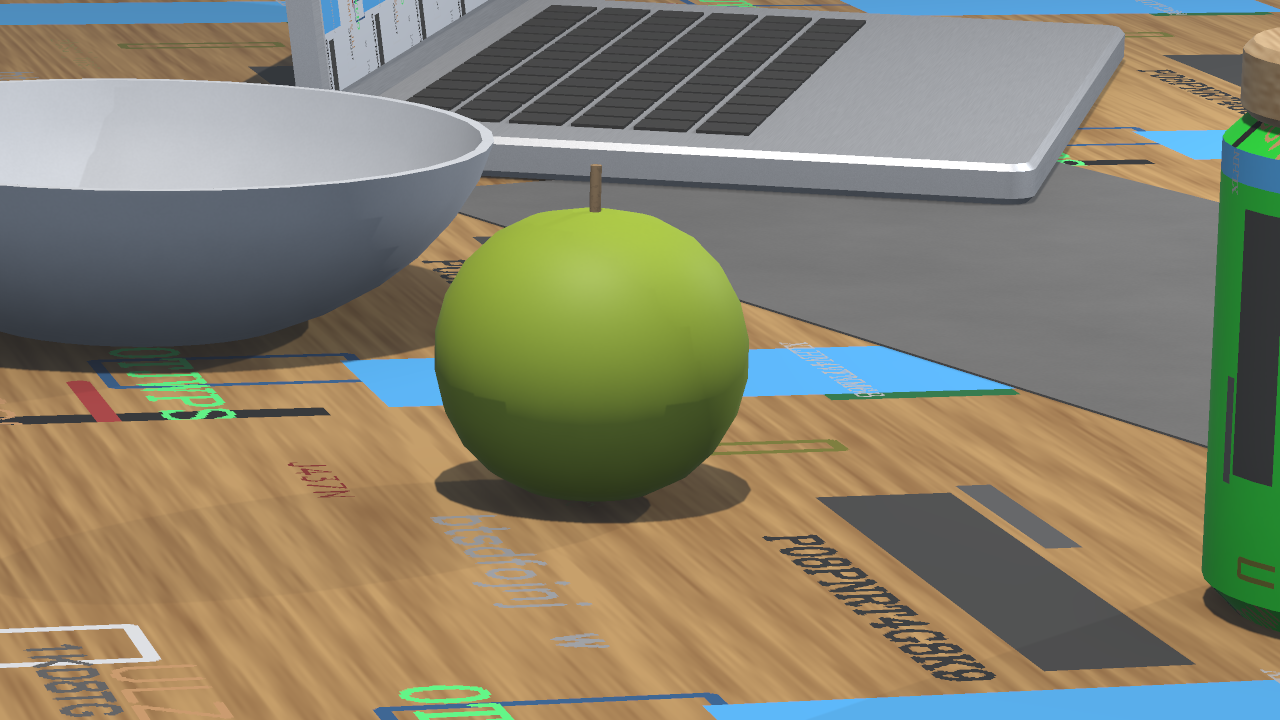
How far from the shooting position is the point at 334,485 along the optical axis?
1.166m

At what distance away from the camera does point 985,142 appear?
1585 mm

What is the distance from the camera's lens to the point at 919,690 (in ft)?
3.303

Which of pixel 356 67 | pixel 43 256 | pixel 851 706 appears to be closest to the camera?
pixel 851 706

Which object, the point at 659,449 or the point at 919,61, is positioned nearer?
the point at 659,449

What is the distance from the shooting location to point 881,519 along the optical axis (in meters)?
1.147

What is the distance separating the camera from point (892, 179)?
5.090ft

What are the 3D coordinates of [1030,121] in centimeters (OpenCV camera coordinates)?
(12.0, -7.3, 162.8)

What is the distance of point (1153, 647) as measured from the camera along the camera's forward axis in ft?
3.424

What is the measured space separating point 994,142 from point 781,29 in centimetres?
23.7

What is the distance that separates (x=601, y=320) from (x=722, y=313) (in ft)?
0.100

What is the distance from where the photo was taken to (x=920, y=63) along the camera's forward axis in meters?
1.746

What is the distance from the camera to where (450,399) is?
1144mm

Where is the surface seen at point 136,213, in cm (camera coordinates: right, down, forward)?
(-11.9, -3.5, 125.6)

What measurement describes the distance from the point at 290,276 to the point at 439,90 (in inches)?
14.73

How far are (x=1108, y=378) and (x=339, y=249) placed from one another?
0.627 ft

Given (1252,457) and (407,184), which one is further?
(407,184)

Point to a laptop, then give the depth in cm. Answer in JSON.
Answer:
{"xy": [727, 90], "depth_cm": 166.8}
